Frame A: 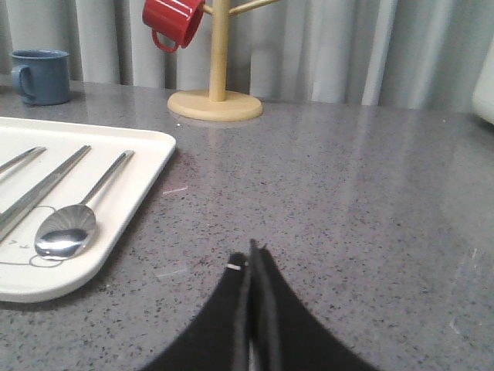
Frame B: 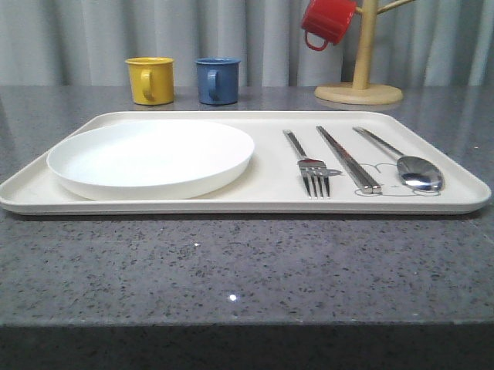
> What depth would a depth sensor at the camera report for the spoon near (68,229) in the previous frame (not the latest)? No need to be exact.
about 26cm
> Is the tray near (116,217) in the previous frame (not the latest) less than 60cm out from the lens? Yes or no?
yes
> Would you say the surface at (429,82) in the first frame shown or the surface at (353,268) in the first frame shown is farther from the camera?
the surface at (429,82) in the first frame shown
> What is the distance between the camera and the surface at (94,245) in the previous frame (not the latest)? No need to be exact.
about 26cm
